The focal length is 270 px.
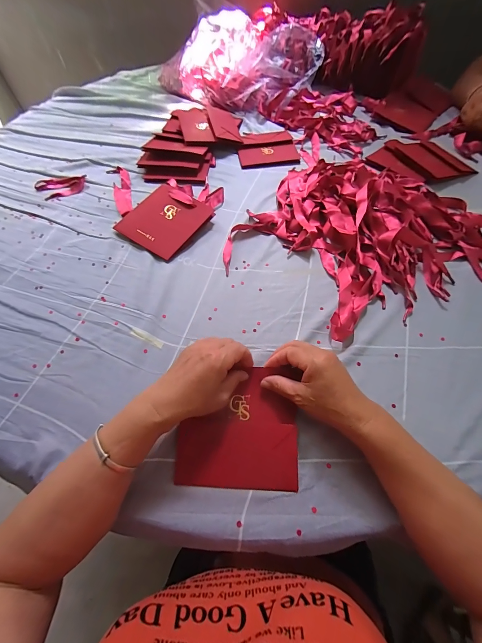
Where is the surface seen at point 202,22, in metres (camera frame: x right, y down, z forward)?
(-0.109, -0.845, 0.770)

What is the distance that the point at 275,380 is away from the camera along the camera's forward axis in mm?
334

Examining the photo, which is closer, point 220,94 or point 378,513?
point 378,513

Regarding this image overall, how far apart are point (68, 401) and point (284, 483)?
29.3 centimetres

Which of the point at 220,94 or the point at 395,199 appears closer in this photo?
the point at 395,199

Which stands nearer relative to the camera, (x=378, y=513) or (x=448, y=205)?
(x=378, y=513)

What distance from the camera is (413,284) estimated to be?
1.478 feet

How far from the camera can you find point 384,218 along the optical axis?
49.8 centimetres

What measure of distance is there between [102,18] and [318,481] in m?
1.862

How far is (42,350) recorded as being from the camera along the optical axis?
402 millimetres

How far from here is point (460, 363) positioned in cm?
38.1

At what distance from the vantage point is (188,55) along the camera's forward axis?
2.547ft

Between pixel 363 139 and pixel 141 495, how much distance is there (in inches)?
34.58

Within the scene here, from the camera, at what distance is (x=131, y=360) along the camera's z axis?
0.382 meters

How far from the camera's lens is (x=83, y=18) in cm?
119.5

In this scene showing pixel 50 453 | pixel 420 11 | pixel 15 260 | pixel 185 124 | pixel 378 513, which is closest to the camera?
pixel 378 513

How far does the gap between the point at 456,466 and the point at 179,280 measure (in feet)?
1.485

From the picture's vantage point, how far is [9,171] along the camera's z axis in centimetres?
65.5

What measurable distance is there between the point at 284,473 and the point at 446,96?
1.156 meters

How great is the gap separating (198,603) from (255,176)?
0.706m

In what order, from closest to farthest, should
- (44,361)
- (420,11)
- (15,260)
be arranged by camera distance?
(44,361) < (15,260) < (420,11)

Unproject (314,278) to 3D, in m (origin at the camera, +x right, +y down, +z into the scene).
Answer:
(0.125, -0.073, 0.463)

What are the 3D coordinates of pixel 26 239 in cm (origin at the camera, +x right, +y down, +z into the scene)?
(-41.4, -15.8, 52.6)
